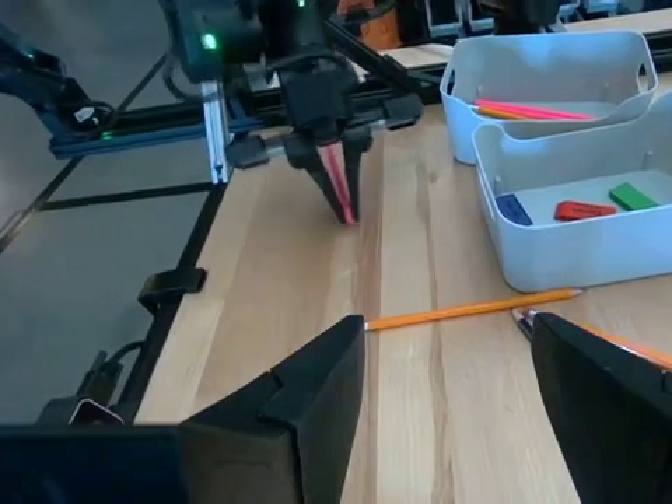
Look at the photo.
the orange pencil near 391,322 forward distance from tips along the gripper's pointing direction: 9 in
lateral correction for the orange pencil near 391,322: left
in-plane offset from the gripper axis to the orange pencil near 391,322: left: 1 in, down: 5 in
